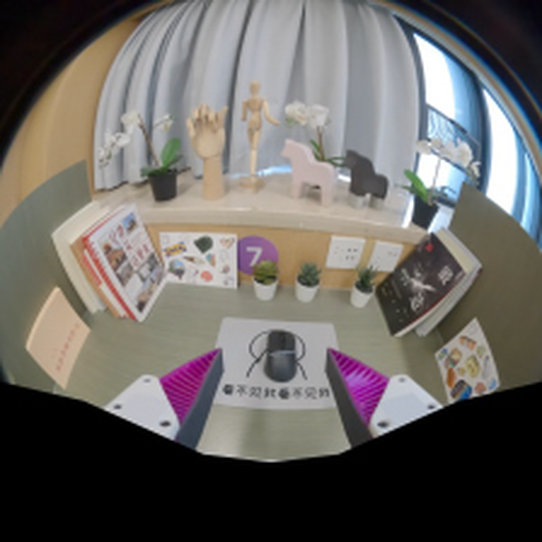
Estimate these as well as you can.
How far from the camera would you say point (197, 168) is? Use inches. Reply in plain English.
The depth of point (197, 168) is 26.0 inches.
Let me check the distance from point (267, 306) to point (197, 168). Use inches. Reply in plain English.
distance from point (267, 306) to point (197, 168) is roughly 21.3 inches
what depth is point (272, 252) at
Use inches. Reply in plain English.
The distance from the camera to point (272, 252) is 19.9 inches.
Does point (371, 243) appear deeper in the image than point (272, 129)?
No.
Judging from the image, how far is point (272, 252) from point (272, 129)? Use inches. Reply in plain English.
The direct distance between point (272, 252) and point (272, 129) works out to 19.4 inches.
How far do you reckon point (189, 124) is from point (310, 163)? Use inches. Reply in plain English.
In the real scene, point (189, 124) and point (310, 163) are separated by 11.5 inches, point to point.
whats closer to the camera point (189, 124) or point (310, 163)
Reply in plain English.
Looking at point (189, 124) and point (310, 163), what sits nearer the lens is point (189, 124).
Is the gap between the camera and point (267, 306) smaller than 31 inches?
Yes.
